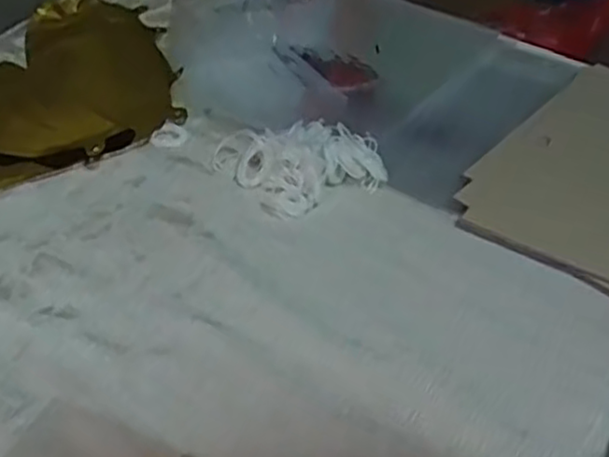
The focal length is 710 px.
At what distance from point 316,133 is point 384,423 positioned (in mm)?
230

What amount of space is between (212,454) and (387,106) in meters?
0.334

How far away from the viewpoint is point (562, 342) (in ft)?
1.349

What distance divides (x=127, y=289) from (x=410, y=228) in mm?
191

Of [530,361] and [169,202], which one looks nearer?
[530,361]

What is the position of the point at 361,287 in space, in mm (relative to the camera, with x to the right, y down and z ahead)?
(35, 37, 445)

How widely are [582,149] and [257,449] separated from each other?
320 mm

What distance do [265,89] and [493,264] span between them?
0.818ft

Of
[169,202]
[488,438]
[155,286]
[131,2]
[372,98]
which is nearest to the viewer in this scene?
[488,438]

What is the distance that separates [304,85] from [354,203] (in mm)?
145

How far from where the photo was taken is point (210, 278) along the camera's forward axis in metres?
0.454

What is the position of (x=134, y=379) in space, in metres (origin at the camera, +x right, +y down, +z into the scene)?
(-0.097, 0.086, 0.396)

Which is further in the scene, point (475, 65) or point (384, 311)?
point (475, 65)

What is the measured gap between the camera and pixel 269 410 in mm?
379

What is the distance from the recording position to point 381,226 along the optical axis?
0.481m

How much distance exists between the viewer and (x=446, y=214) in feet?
1.605

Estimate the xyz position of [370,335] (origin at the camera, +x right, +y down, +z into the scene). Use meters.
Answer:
(0.038, 0.062, 0.415)

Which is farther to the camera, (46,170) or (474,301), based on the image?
(46,170)

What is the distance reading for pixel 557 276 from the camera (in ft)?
1.449

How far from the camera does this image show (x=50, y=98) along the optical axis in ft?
1.940

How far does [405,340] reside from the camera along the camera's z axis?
40.9 centimetres

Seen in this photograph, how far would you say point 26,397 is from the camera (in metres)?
0.385

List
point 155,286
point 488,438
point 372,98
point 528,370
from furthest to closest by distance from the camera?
point 372,98
point 155,286
point 528,370
point 488,438
